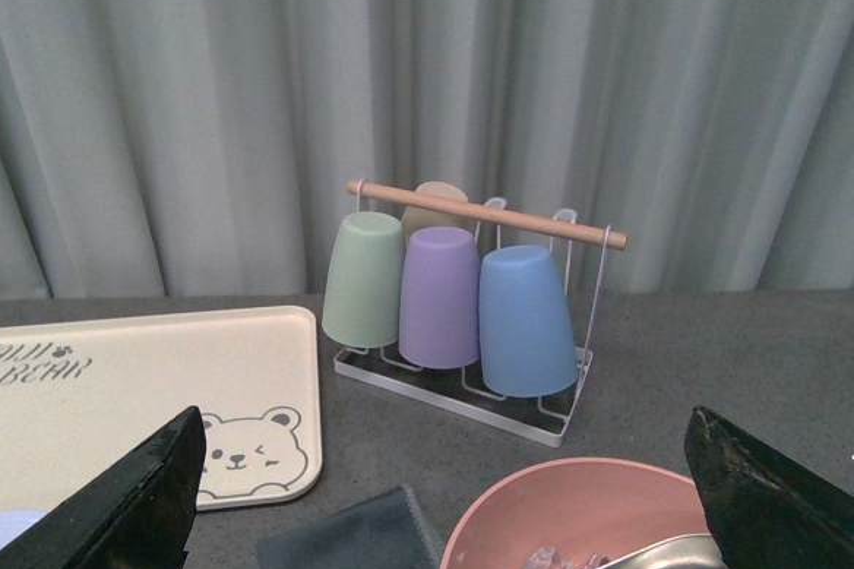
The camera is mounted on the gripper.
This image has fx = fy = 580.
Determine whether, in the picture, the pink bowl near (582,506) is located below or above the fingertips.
below
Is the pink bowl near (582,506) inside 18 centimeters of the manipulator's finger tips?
no
